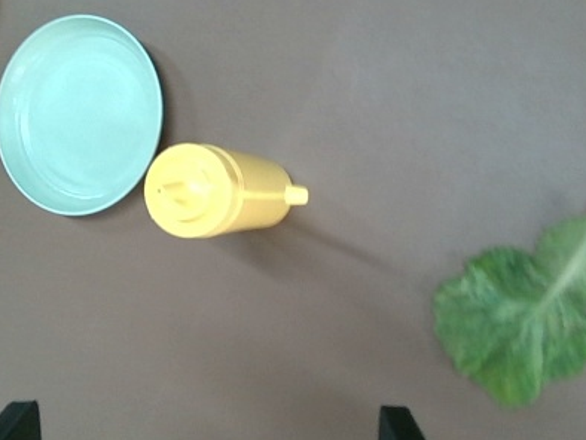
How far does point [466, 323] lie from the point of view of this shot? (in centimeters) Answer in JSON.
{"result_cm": 46.6}

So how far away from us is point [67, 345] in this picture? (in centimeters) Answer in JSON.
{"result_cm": 58.7}

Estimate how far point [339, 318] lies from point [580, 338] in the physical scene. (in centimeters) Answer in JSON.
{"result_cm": 18.5}

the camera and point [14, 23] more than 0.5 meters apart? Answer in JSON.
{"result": true}

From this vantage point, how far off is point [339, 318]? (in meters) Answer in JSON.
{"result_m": 0.506}

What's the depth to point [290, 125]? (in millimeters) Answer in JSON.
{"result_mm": 516}

